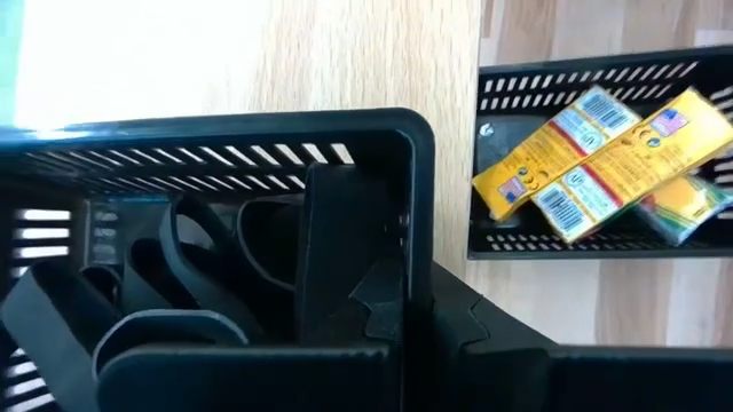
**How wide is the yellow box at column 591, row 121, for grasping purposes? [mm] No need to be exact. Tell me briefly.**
30 mm or so.

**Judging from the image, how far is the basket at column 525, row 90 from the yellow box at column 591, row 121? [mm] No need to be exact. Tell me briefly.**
I get 42 mm.

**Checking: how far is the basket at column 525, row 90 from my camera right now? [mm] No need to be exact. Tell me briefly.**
The camera is 230 mm from the basket at column 525, row 90.

